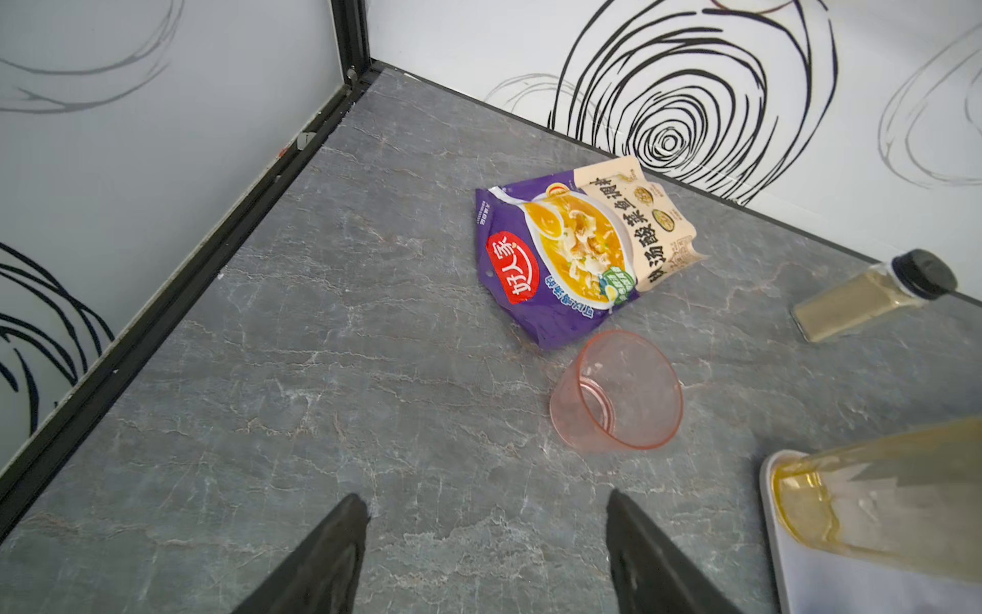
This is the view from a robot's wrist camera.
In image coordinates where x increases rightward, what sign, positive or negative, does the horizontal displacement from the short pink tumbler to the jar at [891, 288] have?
Positive.
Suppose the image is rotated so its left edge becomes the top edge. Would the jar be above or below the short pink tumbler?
Below.
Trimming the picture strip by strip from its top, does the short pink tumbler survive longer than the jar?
Yes.
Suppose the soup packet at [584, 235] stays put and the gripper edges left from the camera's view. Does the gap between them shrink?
No.
